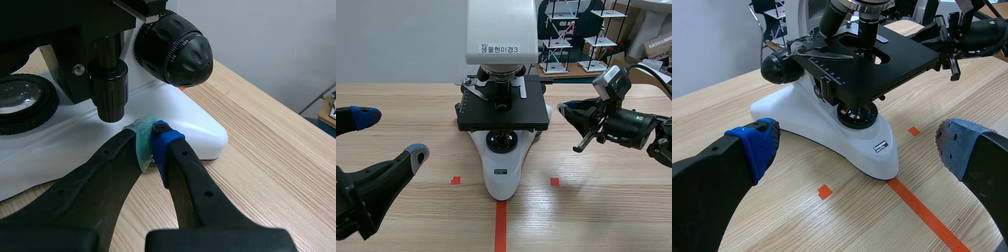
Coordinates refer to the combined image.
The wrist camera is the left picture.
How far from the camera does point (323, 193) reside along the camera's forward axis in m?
0.256

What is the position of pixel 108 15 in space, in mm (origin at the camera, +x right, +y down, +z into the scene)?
(-33, -58, 107)

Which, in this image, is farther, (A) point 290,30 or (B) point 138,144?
(A) point 290,30

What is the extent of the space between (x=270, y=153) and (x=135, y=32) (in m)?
0.234

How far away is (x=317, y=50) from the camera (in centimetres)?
89.2

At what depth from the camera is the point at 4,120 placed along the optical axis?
0.512 feet

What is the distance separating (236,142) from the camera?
0.943 ft

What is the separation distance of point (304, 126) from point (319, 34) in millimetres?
758

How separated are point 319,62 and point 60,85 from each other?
1087 mm

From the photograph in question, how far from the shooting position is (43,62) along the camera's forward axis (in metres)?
0.340

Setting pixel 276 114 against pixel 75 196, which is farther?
pixel 276 114

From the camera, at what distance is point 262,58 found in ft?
3.321

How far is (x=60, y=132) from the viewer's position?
0.179 meters

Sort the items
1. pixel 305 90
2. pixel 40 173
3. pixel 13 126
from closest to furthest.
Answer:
pixel 13 126, pixel 40 173, pixel 305 90

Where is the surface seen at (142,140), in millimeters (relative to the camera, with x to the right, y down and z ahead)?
(-16, 9, 115)

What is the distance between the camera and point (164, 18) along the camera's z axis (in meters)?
0.159

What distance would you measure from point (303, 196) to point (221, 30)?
0.881 meters
